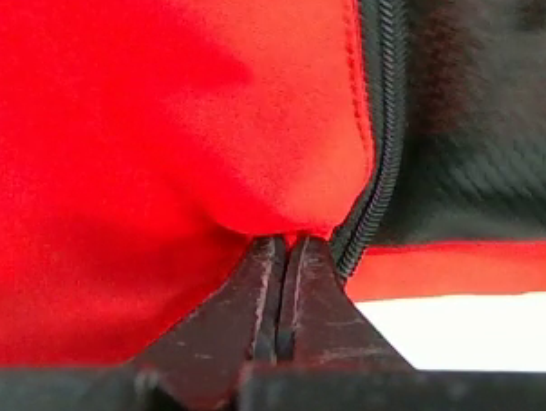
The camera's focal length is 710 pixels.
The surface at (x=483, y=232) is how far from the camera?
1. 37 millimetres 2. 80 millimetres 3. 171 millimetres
3.
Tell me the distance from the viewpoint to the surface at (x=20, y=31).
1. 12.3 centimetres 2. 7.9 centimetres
1.
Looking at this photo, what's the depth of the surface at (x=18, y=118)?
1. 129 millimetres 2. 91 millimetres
1.
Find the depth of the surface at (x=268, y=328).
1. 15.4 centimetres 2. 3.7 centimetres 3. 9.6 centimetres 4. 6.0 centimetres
3.
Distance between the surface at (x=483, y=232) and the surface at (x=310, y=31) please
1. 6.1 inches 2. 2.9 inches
2.
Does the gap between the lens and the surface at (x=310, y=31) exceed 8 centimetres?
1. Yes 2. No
1.
